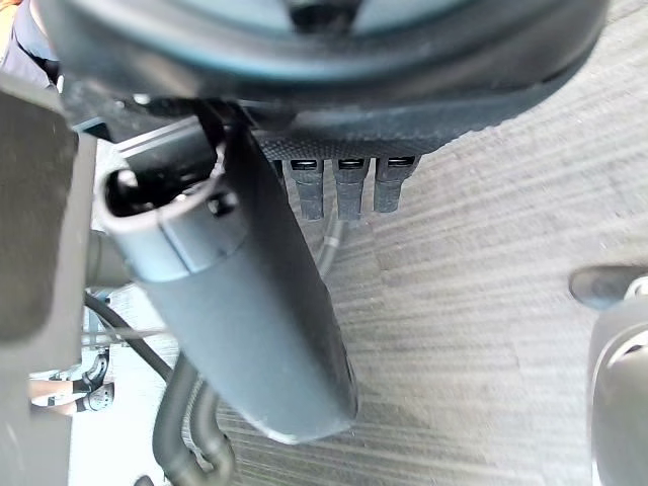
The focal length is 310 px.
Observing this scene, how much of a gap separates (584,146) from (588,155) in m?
0.017

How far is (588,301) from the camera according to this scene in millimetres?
479

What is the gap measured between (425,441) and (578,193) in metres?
0.537

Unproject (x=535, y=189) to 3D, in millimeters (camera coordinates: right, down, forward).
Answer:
(364, -104, 538)

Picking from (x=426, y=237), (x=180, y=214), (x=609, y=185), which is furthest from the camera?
(x=426, y=237)

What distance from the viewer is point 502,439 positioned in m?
0.538

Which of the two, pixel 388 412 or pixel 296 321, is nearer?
pixel 296 321

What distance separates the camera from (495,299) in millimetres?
559

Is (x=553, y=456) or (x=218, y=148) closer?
(x=218, y=148)

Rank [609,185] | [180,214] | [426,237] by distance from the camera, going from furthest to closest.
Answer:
[426,237] → [609,185] → [180,214]

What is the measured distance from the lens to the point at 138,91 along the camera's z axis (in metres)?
0.048

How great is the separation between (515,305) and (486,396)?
6.87 inches

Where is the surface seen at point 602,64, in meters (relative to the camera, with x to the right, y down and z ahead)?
(0.457, -0.308, 0.497)

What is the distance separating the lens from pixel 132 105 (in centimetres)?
5.1

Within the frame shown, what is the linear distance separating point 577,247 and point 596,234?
0.106 ft

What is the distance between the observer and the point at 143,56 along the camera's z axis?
0.043 m

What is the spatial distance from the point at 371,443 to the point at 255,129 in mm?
781

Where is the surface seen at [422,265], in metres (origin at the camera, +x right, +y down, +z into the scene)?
(0.199, 0.036, 0.647)

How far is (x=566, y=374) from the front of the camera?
19.28 inches

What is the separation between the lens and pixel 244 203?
5.4 centimetres

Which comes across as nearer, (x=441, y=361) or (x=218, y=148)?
(x=218, y=148)

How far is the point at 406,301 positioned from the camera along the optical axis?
2.177ft

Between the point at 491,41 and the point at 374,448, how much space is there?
0.797 meters
